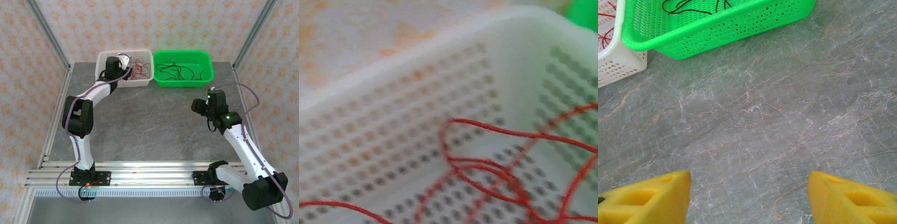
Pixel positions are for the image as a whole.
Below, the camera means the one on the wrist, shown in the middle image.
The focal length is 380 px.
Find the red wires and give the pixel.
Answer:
(513,213)

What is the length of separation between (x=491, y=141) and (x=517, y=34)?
0.095m

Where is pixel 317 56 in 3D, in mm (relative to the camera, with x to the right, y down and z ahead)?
(-90, -38, 266)

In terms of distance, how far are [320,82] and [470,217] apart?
0.492 ft

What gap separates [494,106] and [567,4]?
10.2 centimetres

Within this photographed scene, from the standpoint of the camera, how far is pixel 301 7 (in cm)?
24.4

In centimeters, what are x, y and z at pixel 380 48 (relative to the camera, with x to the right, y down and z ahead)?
(-4.9, -4.5, 28.1)

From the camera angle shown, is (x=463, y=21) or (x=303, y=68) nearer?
(x=303, y=68)

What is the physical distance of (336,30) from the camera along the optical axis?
0.855ft

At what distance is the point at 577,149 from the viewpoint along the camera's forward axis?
266 mm

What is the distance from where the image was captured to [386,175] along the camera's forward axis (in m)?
0.318

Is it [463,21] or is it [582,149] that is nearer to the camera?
[582,149]

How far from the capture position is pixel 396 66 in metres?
0.282

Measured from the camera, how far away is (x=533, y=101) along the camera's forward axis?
0.301 metres

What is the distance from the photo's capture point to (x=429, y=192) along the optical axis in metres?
0.307

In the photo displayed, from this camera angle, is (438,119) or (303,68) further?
(438,119)

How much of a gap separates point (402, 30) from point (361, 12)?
33 millimetres

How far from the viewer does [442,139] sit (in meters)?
0.321
